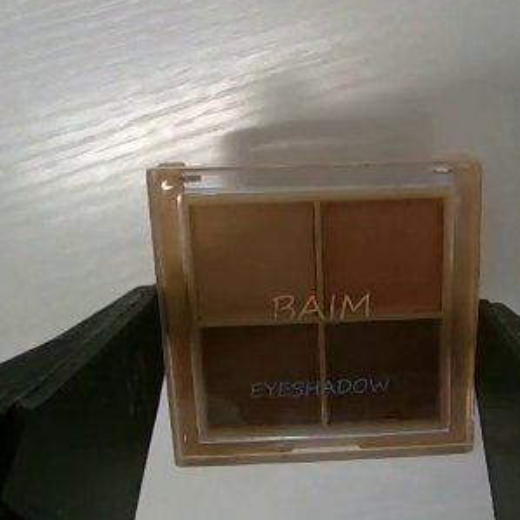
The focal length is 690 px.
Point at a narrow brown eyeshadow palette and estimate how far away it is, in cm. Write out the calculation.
Pixel: (319, 286)
Endpoints: (166, 315), (476, 309)
Span in pixels = √((476 - 166)² + (315 - 309)²) = 310 px
True span ≈ 6.0 cm
Depth = focal length · true span / span in pixels = 690 · 6.0 / 310 = 13.4 cm
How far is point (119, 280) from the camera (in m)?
0.179
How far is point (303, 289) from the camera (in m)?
0.130
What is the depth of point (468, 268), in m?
0.132
